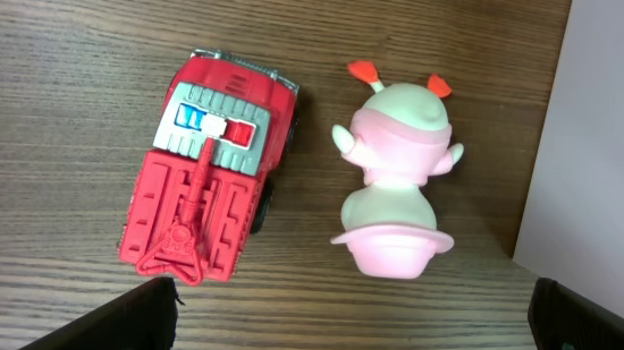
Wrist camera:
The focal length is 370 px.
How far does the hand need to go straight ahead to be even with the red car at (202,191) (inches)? 2.1
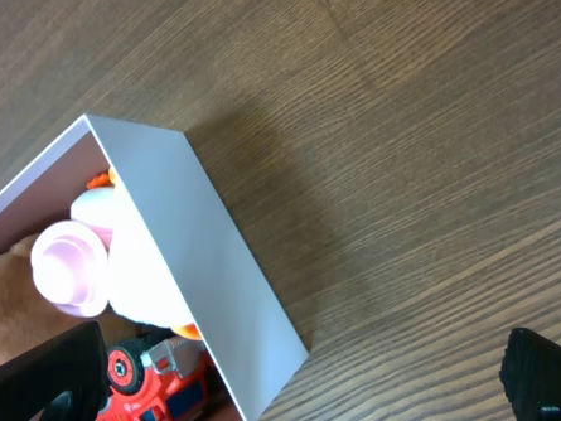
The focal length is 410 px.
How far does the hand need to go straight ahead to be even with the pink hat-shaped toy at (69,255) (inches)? 6.0
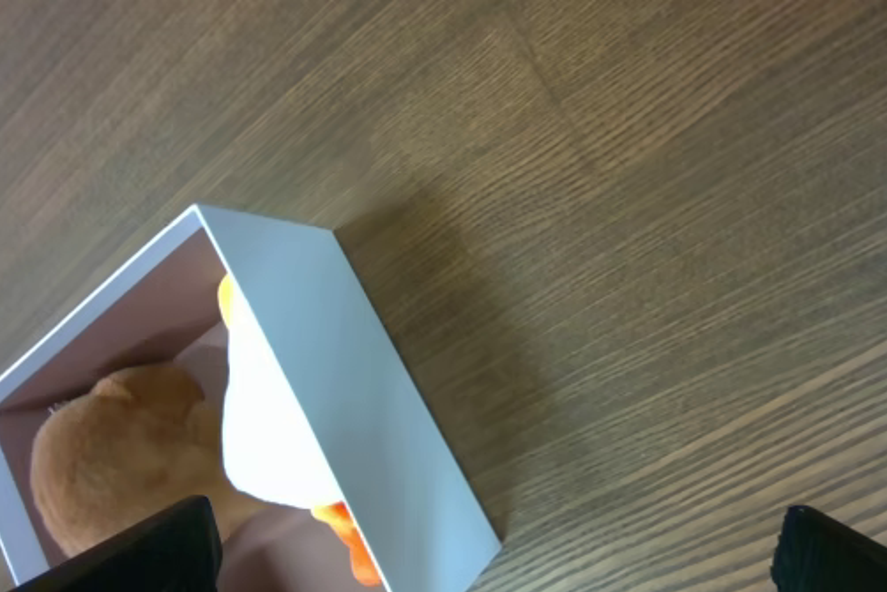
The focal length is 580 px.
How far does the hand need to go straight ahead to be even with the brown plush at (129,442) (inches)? 6.3
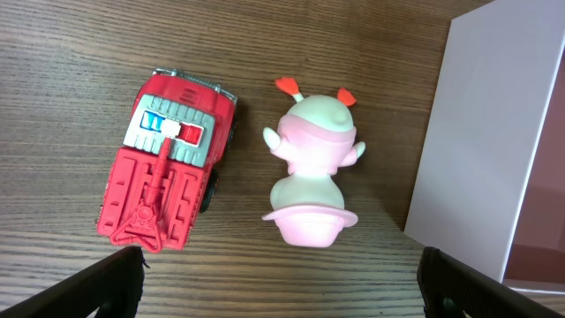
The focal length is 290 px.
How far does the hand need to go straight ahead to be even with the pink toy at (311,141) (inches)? 4.0
